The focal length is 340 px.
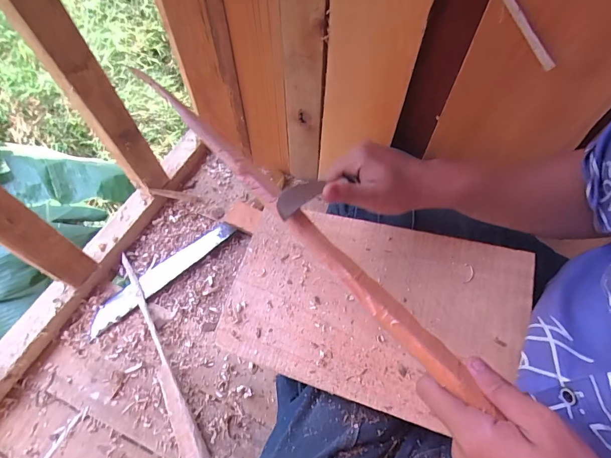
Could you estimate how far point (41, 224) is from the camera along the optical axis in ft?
1.56

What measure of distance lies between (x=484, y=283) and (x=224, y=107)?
0.52 m

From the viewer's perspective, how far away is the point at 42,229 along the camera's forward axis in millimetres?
479

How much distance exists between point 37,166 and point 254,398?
135.8cm

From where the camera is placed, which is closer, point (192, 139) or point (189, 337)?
point (189, 337)

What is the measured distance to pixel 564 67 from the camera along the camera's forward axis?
0.35m

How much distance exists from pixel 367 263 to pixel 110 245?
46.2cm

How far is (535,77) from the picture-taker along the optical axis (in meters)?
0.37

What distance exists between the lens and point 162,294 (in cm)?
59.9

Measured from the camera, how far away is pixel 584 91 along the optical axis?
36.3cm

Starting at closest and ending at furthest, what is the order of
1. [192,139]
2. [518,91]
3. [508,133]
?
[518,91], [508,133], [192,139]

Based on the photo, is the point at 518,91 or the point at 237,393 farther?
the point at 237,393

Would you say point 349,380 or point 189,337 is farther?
point 189,337

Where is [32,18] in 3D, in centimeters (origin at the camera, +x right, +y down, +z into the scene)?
(-31.0, -23.9, 39.0)

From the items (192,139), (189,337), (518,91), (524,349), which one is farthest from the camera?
(192,139)

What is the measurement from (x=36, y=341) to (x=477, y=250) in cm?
63.6

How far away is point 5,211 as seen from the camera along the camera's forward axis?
41.9cm

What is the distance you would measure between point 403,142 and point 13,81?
2507mm

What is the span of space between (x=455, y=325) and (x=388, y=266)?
0.306 ft

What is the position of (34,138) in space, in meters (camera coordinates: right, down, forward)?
(-1.758, -0.590, 2.229)

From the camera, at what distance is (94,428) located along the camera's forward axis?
493 mm

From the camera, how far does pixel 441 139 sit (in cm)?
48.4

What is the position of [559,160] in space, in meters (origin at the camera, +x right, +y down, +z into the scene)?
(0.260, -0.070, 0.353)
